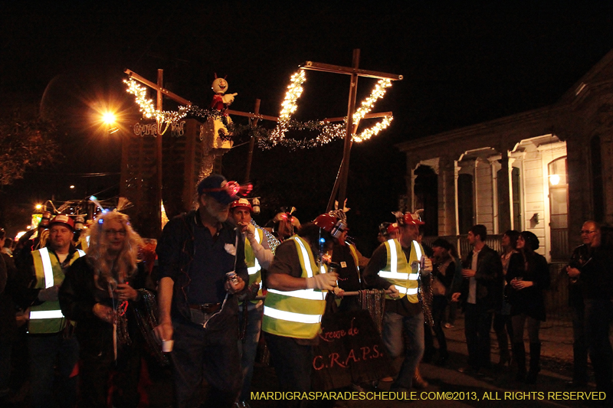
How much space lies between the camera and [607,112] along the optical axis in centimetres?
1165

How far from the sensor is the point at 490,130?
54.8 feet

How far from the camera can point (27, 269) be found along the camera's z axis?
4746mm

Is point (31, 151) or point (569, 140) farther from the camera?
point (31, 151)

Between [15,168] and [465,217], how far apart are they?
16318 mm

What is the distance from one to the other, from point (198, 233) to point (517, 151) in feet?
51.6

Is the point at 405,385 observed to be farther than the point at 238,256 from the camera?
Yes

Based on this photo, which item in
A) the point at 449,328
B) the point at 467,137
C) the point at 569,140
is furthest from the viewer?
the point at 467,137

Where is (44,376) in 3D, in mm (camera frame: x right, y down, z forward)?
(-2264, 1492, 4406)

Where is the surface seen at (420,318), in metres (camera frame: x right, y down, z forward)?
(1.37, 1.38, 6.12)

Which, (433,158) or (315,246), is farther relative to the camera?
(433,158)

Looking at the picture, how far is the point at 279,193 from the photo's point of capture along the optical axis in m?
22.8

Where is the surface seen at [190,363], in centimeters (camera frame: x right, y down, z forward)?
(-79, 108, 345)

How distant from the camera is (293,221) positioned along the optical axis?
8070mm

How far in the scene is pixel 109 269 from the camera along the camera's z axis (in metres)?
4.43

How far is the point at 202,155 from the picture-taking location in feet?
36.6

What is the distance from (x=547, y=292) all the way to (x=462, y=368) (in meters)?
6.75

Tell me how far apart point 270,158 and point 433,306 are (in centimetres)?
1455

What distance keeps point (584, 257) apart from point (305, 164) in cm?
1657

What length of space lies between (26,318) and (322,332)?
3.02m

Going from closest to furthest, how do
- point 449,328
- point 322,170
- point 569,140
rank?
point 449,328 < point 569,140 < point 322,170

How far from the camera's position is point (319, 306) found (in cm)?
436

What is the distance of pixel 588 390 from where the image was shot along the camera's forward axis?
20.5ft
